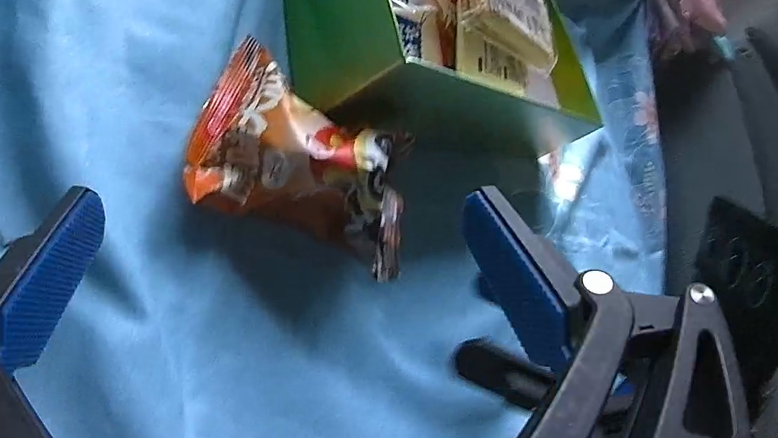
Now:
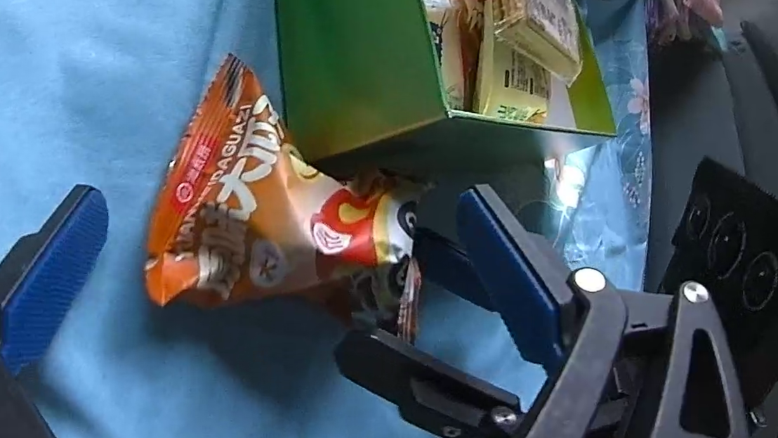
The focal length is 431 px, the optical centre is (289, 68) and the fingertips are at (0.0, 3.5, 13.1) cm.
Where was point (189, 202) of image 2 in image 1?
[217, 133]
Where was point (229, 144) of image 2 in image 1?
[247, 94]
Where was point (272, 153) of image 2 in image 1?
[278, 93]
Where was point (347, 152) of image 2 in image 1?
[340, 104]
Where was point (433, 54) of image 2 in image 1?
[396, 28]
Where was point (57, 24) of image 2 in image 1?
[122, 10]
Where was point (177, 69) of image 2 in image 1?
[210, 45]
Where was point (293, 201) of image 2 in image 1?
[293, 122]
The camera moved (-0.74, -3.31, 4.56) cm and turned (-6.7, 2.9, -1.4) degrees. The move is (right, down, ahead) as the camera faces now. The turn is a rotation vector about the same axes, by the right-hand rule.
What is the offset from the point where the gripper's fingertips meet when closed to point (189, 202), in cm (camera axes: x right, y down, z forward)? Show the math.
Match in image 1: (217, 133)
Lens distortion: small
With the camera's turn undone = (217, 133) rotated by (6.7, -2.9, 1.4) degrees = (194, 80)
Disparity in y = 80 − 202 = -122 px
Pixels from centre = 80 − 68 = 12 px
Depth = (focal length × move down − pixels from centre × move ahead) / disparity = (431 × (-3.31) − 12 × 4.56) / (-122) = (-1426.61 − 54.72) / (-122) = -1481.33 / (-122) = 12.1 cm
Right of the camera ≈ -3.0 cm
Down from the camera ≈ 4.0 cm
From the fingertips = (right, down, depth) − fingertips = (-3.0, 4.0, 12.1) − (0.0, 3.5, 13.1) = (-3.0, 0.5, -1.0) cm
Is that point where the fingertips would close? maybe
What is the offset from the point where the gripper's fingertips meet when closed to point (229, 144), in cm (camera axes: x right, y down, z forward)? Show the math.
Match in image 1: (247, 94)
Lens distortion: small
With the camera's turn undone = (247, 94) rotated by (6.7, -2.9, 1.4) degrees = (225, 42)
Disparity in y = 42 − 144 = -102 px
Pixels from centre = 42 − 68 = -26 px
Depth = (focal length × move down − pixels from centre × move ahead) / disparity = (431 × (-3.31) − (-26) × 4.56) / (-102) = (-1426.61 − (-118.56)) / (-102) = -1308.05 / (-102) = 12.8 cm
Right of the camera = (x − centre x) × depth / focal length = (229 − 289) × 12.8 / 431 = -1.8 cm
Down from the camera = (y − centre y) × depth / focal length = (144 − 68) × 12.8 / 431 = 2.3 cm
From the fingertips = (right, down, depth) − fingertips = (-1.8, 2.3, 12.8) − (0.0, 3.5, 13.1) = (-1.8, -1.2, -0.3) cm
Is that point where the fingertips would close? maybe
